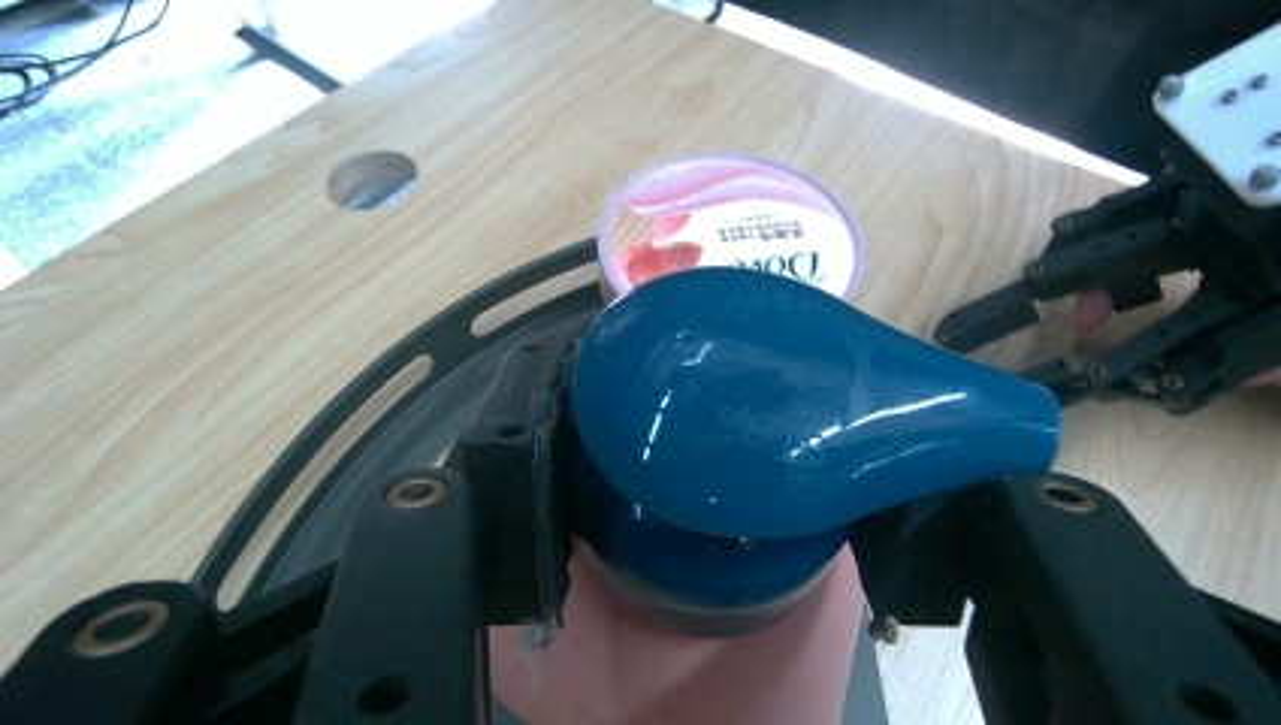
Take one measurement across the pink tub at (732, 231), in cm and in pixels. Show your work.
True size: about 9.2 cm
Edge pixels: (599, 228), (850, 225)
Size in the image = sqrt((850 - 599)^2 + (228 - 225)^2) = 251 px
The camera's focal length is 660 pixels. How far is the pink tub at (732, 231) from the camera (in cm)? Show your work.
Distance = focal length * true size / size in the image = 660 * 9.2 / 251 = 24.2 cm
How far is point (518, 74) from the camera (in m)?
0.422
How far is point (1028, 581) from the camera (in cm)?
6.4
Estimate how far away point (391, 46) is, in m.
1.534
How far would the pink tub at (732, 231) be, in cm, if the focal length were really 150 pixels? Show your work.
Distance = focal length * true size / size in the image = 150 * 9.2 / 251 = 5.5 cm
